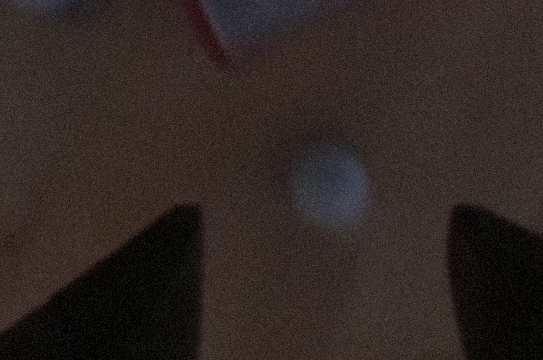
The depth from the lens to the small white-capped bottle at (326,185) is 20.1 cm.
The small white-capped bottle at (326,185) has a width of 2.2 cm.
